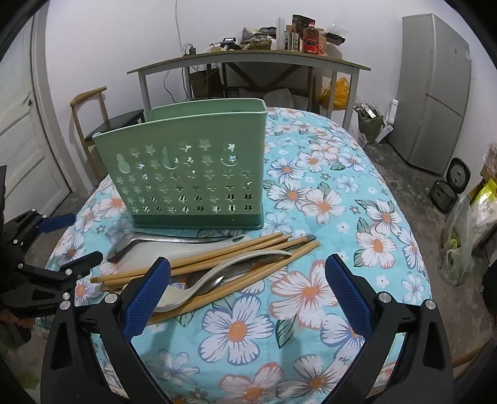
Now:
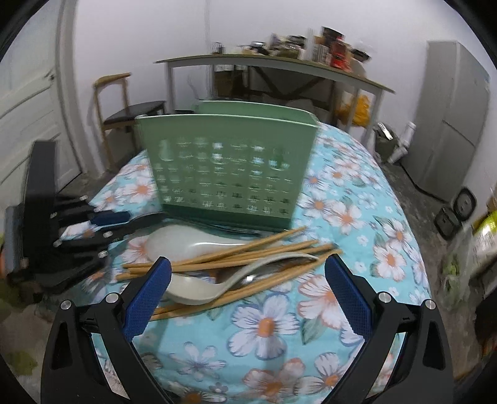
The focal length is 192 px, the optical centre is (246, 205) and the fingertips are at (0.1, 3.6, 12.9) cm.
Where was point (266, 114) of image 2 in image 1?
[217, 109]
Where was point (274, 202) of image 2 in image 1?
[236, 199]
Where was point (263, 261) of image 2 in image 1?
[229, 262]
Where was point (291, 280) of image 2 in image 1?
[263, 279]
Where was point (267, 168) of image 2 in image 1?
[221, 165]
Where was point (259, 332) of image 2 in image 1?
[230, 337]
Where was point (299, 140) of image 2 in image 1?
[249, 131]
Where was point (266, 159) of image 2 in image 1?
[217, 156]
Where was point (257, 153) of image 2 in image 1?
[207, 151]
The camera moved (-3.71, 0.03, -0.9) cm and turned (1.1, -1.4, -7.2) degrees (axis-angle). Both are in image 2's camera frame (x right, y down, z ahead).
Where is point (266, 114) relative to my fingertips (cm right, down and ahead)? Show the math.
In image 1: (217, 109)
Lens distortion: too large to triangulate
Depth by eye: about 20.2 cm
Right of the camera: about 2.4 cm
Down from the camera: about -10.5 cm
Offset = (right, down, depth) - fingertips = (2.4, -10.5, 20.2) - (0.1, 3.6, 12.9) = (2.3, -14.1, 7.3) cm
Is that point where the fingertips would close? no
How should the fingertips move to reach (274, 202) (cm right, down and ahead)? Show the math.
In image 1: (236, 199)
Lens distortion: small
With the camera's turn undone = (236, 199) rotated by (-1.1, 1.4, 7.2) degrees = (241, 202)
Disparity in x = 241 - 274 = -33 px
Pixels from centre = 241 - 246 = -5 px
Depth = (focal length * move right - pixels from centre * move ahead) / disparity = (192 * (-3.71) - (-5) * (-0.9)) / (-33) = (-712.32 - 4.5) / (-33) = -716.82 / (-33) = 21.7 cm
Right of the camera = (x - centre x) * depth / focal length = (274 - 246) * 21.7 / 192 = 3.2 cm
Down from the camera = (y - centre y) * depth / focal length = (202 - 205) * 21.7 / 192 = -0.3 cm
Offset = (right, down, depth) - fingertips = (3.2, -0.3, 21.7) - (0.1, 3.6, 12.9) = (3.1, -3.9, 8.8) cm
Is that point where the fingertips would close? no
